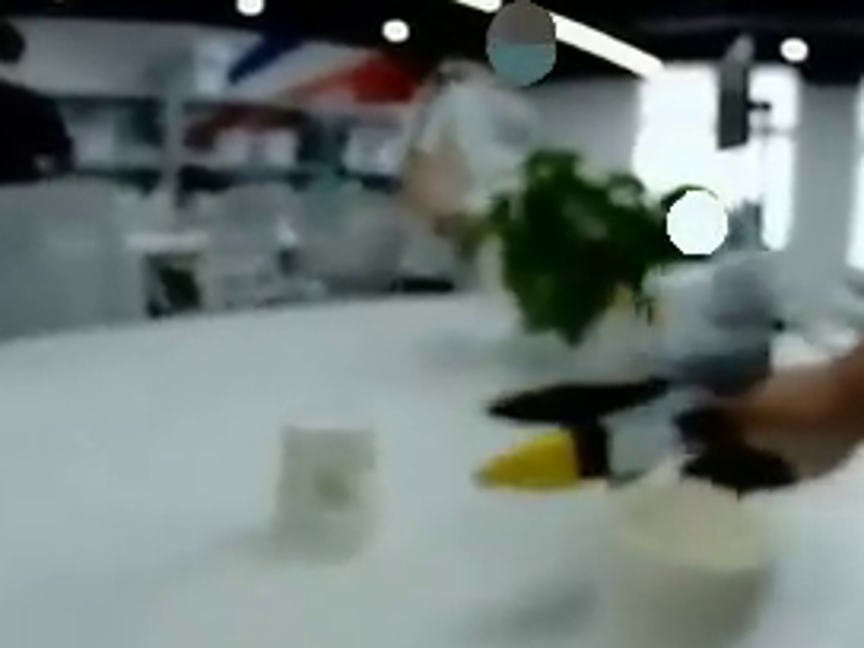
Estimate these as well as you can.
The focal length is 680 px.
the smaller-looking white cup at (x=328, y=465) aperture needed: 0.06 metres.
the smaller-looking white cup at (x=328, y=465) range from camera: 0.39 metres.
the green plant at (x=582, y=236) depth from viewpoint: 0.74 metres.
